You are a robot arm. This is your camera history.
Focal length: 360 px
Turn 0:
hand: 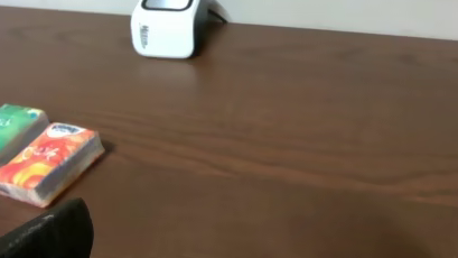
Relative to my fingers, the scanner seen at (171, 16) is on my left.
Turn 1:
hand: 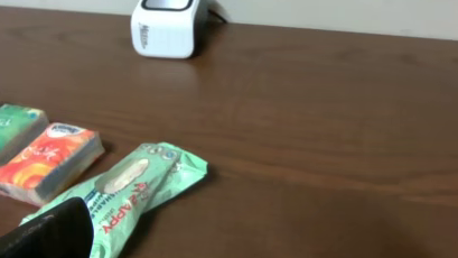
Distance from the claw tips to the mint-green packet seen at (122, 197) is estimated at 202 mm.
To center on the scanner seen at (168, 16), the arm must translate left.
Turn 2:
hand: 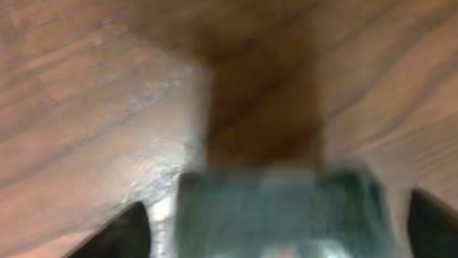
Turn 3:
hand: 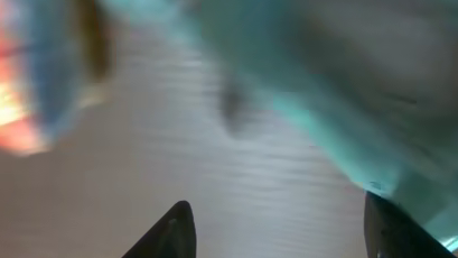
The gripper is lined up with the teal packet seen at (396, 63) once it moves 33 mm right and 39 mm up.
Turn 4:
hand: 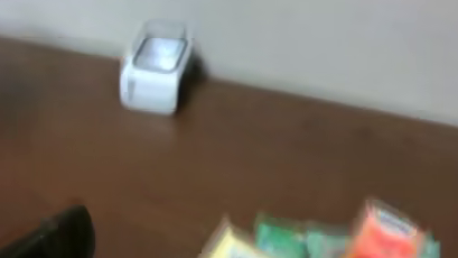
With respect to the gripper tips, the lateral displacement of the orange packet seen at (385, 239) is 97 mm right.
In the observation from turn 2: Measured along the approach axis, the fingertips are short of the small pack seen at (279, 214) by 42 mm.
